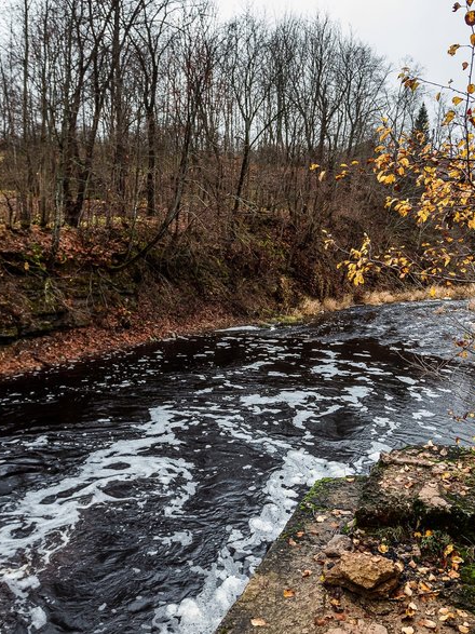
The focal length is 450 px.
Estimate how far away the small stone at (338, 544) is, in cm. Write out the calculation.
Edge pixels: (324, 546), (351, 546)
Actual size ~ 26.1 cm
Size in the image = 351 - 324 = 27 px
Distance from the camera = focal length * actual size / size in the image = 450 * 26.1 / 27 = 435.0 cm
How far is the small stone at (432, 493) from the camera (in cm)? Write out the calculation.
Edge pixels: (418, 492), (451, 506)
Actual size ~ 37.7 cm
Size in the image = sqrt((451 - 418)**2 + (506 - 492)**2) = 36 px
Distance from the camera = focal length * actual size / size in the image = 450 * 37.7 / 36 = 471.2 cm
